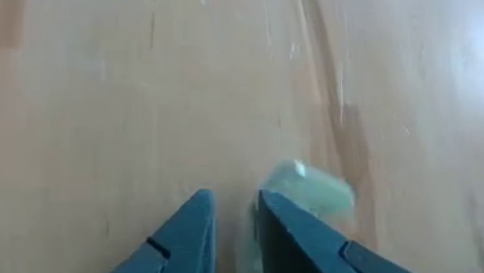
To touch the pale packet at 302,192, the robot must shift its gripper 1.8 cm to the right, 0.1 cm up and 1.0 cm forward.
